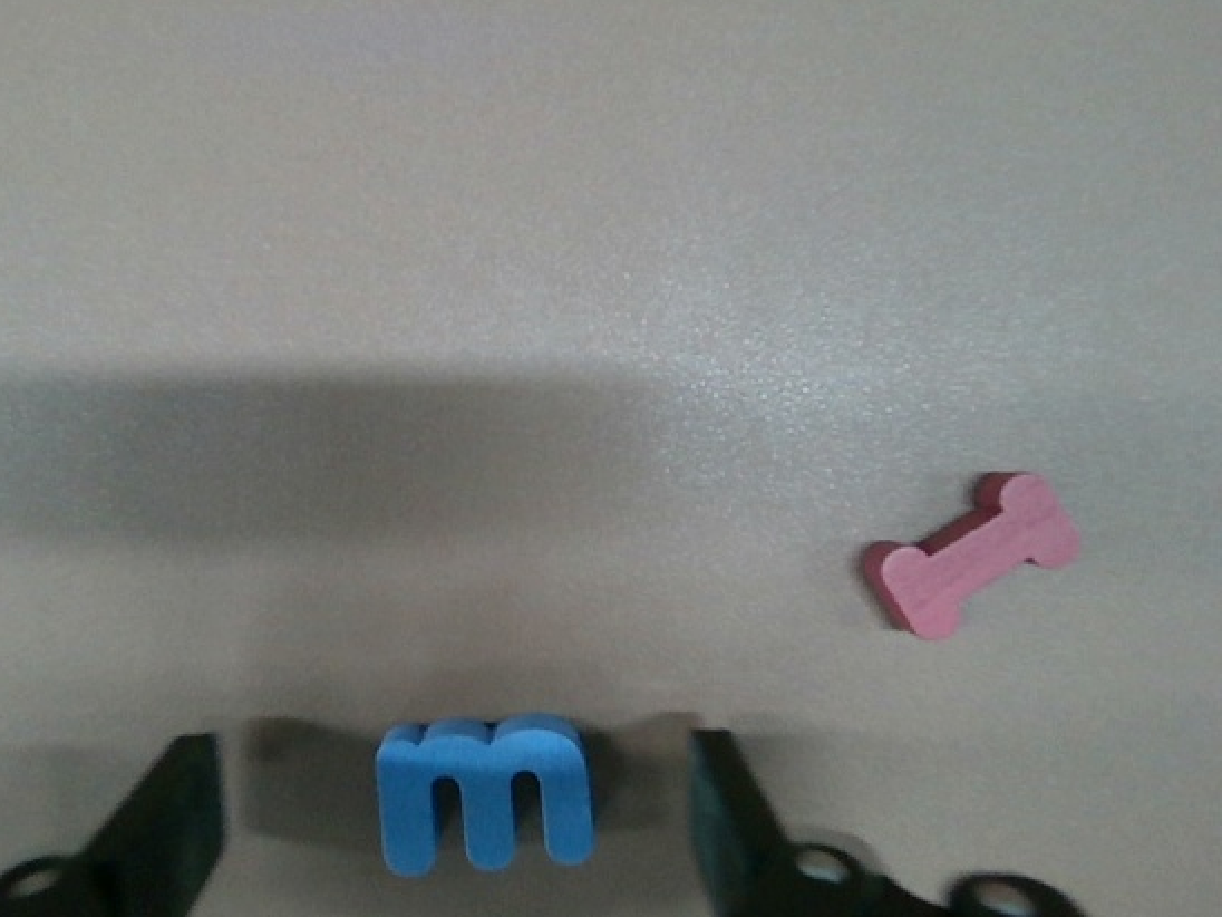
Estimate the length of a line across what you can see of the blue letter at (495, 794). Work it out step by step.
Actual size ≈ 3.6 cm
Endpoints: (377, 803), (590, 787)
Size in pixels = √((590 - 377)² + (803 - 787)²) = 214 px
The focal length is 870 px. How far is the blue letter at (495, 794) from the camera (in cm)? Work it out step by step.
Depth = focal length × actual size / size in pixels = 870 × 3.6 / 214 = 14.6 cm
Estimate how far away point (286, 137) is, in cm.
15.3
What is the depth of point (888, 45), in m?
0.151
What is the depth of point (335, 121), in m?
0.153
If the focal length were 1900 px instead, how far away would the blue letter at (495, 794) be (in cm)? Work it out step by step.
Depth = focal length × actual size / size in pixels = 1900 × 3.6 / 214 = 32.0 cm
